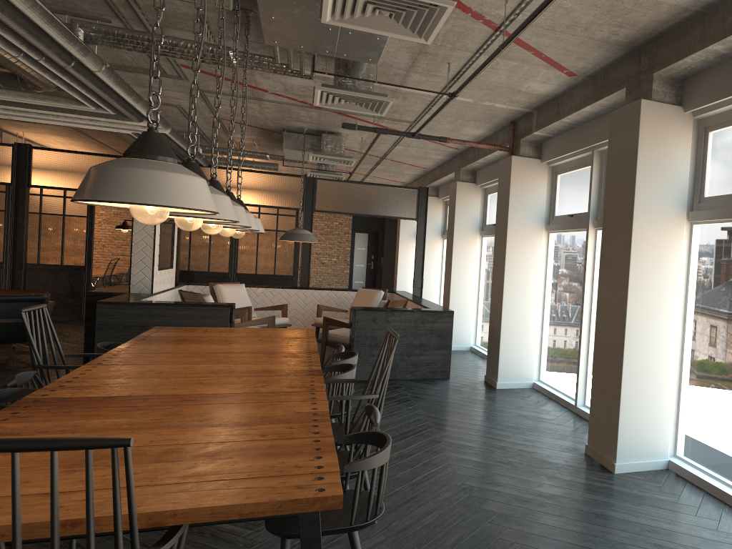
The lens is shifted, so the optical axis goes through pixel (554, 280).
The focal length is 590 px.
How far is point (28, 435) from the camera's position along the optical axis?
1969 millimetres

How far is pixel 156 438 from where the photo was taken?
202cm

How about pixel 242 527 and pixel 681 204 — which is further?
pixel 681 204

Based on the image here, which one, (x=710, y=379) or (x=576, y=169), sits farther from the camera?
(x=576, y=169)

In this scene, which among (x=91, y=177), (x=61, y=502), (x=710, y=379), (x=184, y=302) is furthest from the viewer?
(x=184, y=302)

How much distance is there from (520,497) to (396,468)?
0.95m

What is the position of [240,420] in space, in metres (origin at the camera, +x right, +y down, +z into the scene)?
(-1.21, 0.54, 2.29)

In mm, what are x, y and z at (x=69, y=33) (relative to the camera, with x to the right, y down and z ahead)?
(-3131, -1589, 3834)

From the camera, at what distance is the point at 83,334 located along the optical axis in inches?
345

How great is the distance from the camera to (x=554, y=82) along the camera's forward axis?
5.36 meters

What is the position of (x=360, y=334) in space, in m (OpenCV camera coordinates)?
(-2.21, 0.61, 6.79)

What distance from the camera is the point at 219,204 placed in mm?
2324

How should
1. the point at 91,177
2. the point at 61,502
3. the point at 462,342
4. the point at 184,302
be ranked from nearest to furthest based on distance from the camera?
the point at 61,502 → the point at 91,177 → the point at 184,302 → the point at 462,342

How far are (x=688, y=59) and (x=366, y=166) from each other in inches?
340

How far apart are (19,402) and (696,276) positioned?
380 cm

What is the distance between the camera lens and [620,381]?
426 centimetres

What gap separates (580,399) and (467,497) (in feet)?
7.89

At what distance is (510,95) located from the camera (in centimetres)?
586

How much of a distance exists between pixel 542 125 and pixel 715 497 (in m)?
3.99

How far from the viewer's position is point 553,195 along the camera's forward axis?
6964mm

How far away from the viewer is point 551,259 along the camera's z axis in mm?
6944

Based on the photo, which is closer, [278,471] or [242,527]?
[278,471]

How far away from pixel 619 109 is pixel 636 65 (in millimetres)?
359
